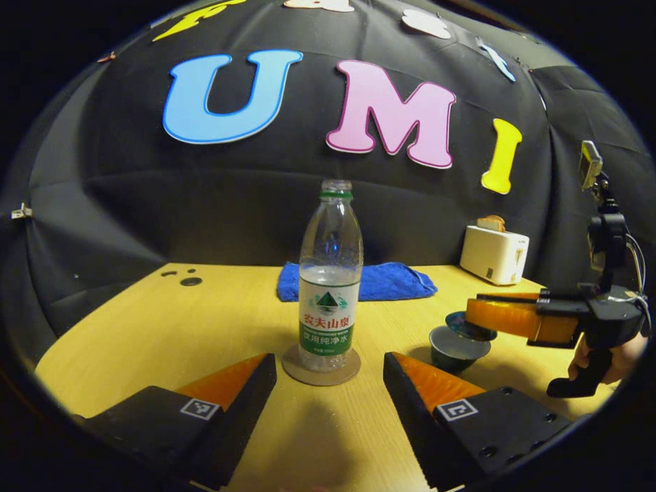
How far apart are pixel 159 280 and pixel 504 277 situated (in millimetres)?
852

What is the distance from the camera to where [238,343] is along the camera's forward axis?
257mm

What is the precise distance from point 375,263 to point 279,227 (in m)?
0.266

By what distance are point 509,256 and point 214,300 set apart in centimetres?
68.9

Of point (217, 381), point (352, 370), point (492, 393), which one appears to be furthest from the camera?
point (352, 370)

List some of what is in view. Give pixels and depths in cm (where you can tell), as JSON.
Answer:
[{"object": "dark teacup", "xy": [453, 350]}, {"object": "clear water bottle", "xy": [330, 278]}, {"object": "round brown coaster", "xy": [322, 378], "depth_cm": 20.5}]

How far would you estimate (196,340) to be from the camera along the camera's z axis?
24.6 centimetres

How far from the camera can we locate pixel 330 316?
0.194 m

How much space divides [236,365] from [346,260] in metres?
0.125

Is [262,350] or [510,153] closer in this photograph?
[262,350]

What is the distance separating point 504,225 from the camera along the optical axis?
60.5 centimetres

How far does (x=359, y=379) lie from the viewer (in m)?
0.208

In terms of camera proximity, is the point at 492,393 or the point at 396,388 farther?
the point at 396,388

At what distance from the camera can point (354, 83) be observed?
1.280 feet

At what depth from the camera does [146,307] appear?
293 mm

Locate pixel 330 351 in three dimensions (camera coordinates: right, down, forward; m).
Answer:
(0.002, 0.120, 0.208)

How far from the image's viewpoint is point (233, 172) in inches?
17.38

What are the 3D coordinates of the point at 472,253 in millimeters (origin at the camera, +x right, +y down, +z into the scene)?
(426, 22, 581)
